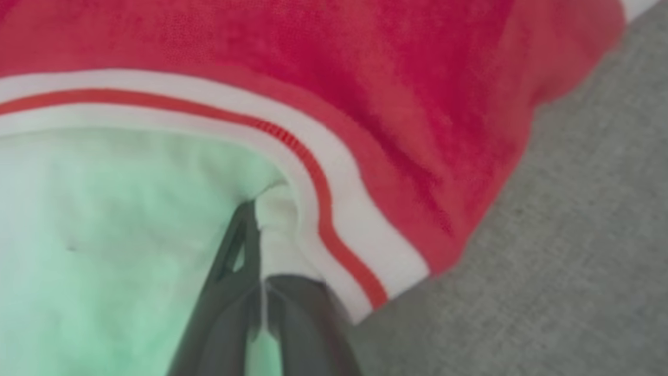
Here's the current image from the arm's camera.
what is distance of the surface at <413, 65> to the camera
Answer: 87 mm or so.
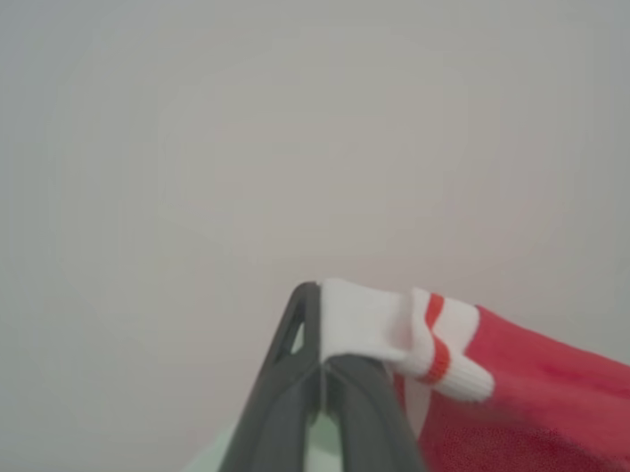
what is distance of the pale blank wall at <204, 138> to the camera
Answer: 274 mm or so.
